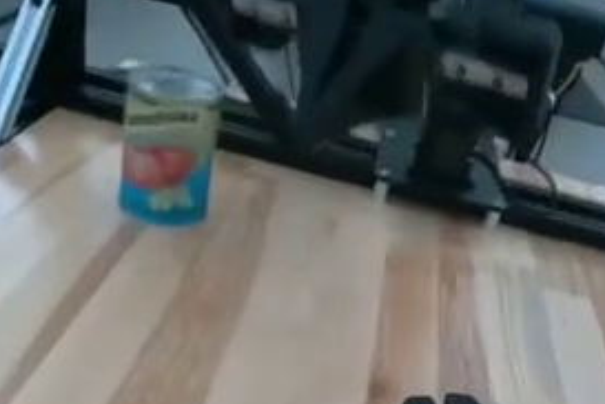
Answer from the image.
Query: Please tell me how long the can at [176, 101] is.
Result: 11.0 cm
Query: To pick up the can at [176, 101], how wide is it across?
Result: 6.3 cm
